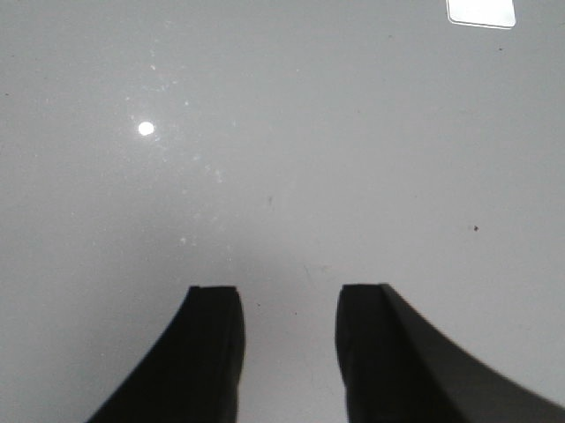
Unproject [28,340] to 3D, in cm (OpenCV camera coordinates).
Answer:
(-15.5, 8.6, 27.0)

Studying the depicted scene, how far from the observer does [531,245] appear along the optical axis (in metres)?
0.317

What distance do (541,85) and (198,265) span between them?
0.322 metres

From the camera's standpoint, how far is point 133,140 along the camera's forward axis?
12.85 inches

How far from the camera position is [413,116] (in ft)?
1.156

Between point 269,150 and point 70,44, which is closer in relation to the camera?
point 269,150

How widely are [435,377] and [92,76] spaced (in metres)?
0.347

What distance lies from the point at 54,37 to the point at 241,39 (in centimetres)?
15.1

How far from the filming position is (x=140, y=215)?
30.5cm

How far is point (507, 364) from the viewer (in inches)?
11.22

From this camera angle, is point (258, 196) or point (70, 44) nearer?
point (258, 196)

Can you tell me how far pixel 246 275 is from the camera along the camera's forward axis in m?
0.294

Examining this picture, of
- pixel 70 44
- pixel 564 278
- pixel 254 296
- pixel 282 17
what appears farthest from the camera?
pixel 282 17

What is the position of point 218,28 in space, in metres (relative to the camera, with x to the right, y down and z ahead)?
(-0.052, -0.147, 0.372)

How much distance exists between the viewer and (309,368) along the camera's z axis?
275 mm

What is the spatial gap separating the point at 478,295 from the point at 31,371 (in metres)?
0.291

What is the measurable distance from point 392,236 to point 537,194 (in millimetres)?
121

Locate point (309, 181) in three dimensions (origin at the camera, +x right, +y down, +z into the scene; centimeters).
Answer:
(2.2, -1.5, 32.4)

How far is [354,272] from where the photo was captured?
300mm

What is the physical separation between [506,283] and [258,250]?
0.174 m

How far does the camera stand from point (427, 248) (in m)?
0.311

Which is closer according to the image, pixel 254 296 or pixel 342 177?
pixel 254 296

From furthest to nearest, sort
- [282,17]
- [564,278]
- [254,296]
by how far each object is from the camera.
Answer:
[282,17] → [564,278] → [254,296]
